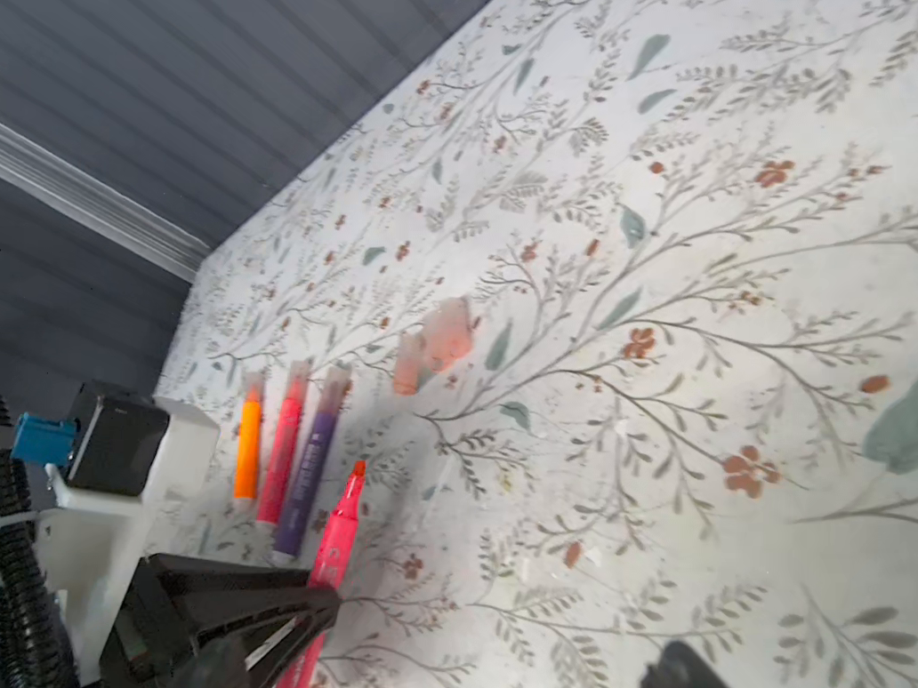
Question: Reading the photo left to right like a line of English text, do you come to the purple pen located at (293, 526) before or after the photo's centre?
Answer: before

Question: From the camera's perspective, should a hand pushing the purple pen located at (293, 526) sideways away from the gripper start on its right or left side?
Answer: right

